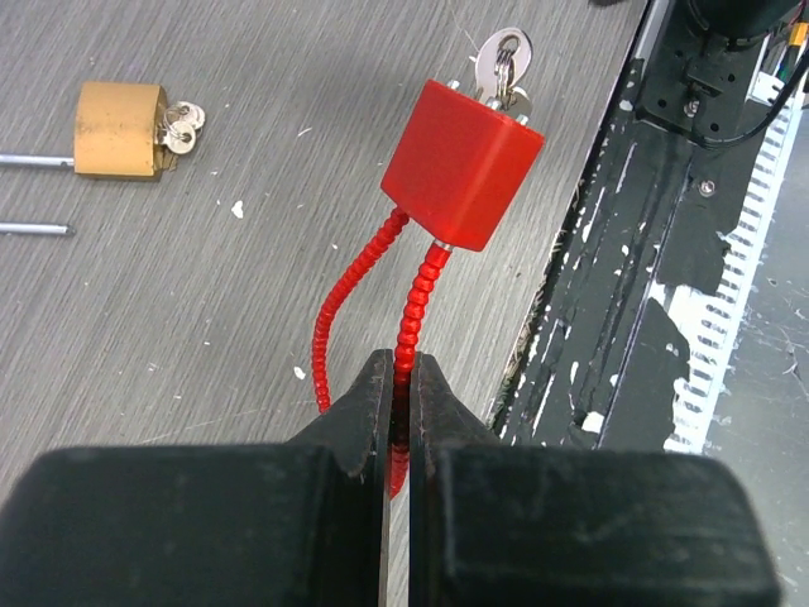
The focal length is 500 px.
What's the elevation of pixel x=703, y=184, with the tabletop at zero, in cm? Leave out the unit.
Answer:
0.0
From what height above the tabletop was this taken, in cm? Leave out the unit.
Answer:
30.2
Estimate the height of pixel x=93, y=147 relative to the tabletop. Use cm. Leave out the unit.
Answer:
1.6
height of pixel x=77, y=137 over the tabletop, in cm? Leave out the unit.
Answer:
1.7
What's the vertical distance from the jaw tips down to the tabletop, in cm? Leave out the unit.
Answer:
15.2
